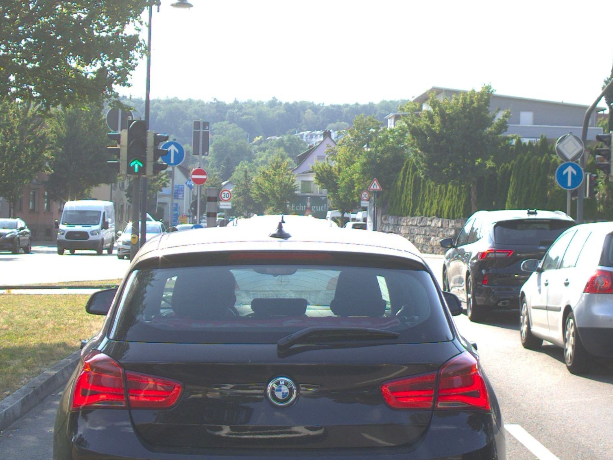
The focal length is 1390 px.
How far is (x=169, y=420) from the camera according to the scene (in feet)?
16.1

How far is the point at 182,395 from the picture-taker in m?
4.92

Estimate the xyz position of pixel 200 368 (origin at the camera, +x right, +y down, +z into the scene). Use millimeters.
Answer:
(-369, 480, 4859)

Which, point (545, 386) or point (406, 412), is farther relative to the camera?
point (545, 386)

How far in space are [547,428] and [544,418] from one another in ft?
1.38

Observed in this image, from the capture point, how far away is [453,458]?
4.85 metres

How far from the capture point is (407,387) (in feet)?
16.1

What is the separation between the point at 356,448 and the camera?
4.84 meters

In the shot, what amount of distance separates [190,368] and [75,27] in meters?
11.9

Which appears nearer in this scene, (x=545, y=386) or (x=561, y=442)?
(x=561, y=442)

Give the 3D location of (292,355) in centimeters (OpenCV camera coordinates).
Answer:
(-5, 44, 493)

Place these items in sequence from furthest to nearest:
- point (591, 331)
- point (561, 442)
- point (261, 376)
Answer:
point (591, 331)
point (561, 442)
point (261, 376)

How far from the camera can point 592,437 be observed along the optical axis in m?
9.68

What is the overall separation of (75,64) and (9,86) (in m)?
0.81

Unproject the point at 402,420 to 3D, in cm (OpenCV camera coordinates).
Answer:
(34, 67, 494)

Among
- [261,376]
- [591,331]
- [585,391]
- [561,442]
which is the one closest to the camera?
[261,376]

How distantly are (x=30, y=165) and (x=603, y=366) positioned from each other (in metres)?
66.0

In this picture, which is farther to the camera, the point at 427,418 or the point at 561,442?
the point at 561,442

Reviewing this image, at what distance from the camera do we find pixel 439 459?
4.85 meters

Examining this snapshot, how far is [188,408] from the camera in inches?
192

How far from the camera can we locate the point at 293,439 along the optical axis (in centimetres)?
482

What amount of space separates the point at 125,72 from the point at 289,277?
12.6 m

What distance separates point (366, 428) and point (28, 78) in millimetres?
12201
